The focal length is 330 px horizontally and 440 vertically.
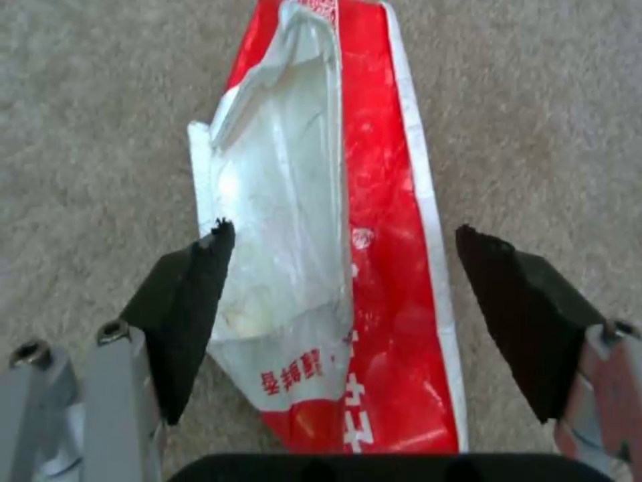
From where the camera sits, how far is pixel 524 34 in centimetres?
17.7

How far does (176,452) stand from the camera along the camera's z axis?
0.127 meters

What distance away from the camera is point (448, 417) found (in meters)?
0.129

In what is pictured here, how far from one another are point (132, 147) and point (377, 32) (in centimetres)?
11.6

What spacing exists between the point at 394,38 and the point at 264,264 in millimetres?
100

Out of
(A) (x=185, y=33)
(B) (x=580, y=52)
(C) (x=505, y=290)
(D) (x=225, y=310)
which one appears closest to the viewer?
(C) (x=505, y=290)

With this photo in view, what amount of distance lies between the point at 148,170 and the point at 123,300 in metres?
0.042

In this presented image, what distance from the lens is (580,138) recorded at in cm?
17.3

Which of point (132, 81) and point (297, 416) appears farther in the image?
point (132, 81)

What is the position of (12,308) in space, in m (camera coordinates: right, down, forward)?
(-0.119, 0.019, 0.124)

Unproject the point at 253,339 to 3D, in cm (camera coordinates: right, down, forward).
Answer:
(-2.6, 2.7, 12.4)

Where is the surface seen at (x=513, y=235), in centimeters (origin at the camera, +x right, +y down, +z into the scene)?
(9.5, -0.3, 16.0)

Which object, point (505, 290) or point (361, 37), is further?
point (361, 37)

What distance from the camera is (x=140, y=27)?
0.146 metres

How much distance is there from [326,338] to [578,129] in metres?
0.163

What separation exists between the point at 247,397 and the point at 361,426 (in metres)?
0.045

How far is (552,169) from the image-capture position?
0.168 metres

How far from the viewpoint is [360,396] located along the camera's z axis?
12.8 cm

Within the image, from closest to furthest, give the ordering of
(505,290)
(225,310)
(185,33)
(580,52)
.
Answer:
1. (505,290)
2. (225,310)
3. (185,33)
4. (580,52)

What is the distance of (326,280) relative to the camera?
0.122 metres

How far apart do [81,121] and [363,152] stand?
121mm

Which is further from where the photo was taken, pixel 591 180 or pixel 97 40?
pixel 591 180

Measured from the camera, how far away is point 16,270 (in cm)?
12.6
